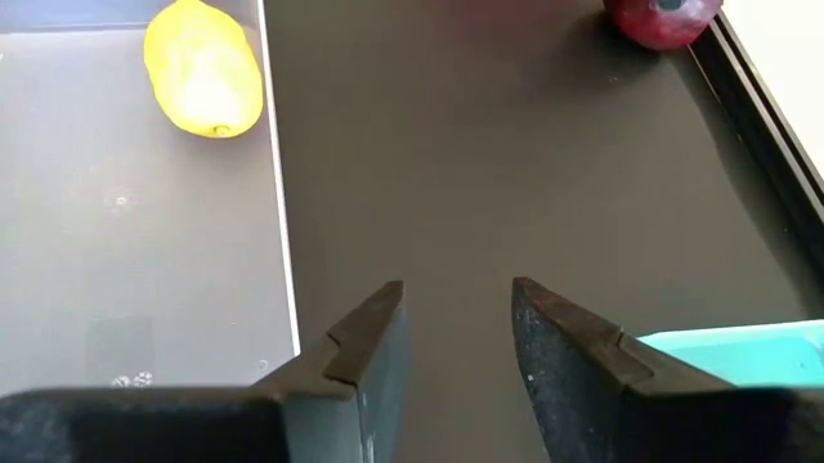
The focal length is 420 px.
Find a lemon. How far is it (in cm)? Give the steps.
Location: (198, 57)
Edge pixels: (153, 89), (251, 50)
Size in the image = √((251 - 153)² + (89 - 50)²) = 105 px
Physical size ≈ 5.2 cm
Depth = focal length · physical size / size in the image = 420 · 5.2 / 105 = 20.8 cm
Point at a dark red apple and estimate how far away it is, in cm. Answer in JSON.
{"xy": [662, 23], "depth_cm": 29.3}
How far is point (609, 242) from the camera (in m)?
0.26
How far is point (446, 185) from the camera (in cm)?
25.9
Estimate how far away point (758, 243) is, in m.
0.28
